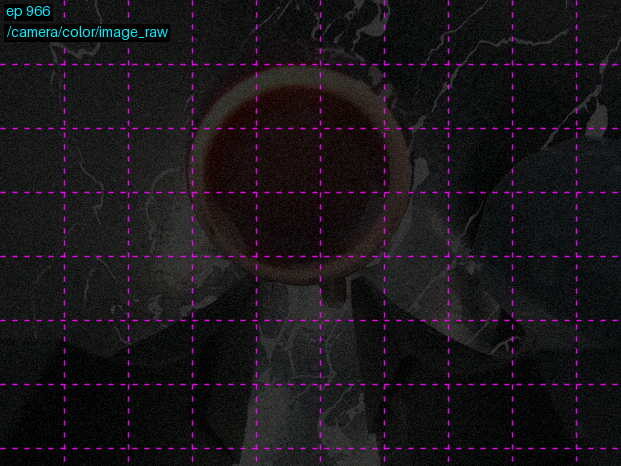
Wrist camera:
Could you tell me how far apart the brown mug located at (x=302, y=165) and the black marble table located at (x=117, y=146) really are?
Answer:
around 114 millimeters
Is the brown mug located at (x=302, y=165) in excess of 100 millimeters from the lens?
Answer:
no
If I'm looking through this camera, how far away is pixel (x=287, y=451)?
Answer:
around 206 millimeters
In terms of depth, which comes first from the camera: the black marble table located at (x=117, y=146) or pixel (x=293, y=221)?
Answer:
pixel (x=293, y=221)
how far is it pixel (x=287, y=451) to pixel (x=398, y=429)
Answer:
around 161 millimeters
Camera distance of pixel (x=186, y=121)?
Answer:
around 148 millimeters
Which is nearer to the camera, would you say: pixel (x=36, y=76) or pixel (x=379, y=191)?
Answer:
pixel (x=379, y=191)
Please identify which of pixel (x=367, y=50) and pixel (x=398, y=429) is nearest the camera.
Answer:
pixel (x=398, y=429)
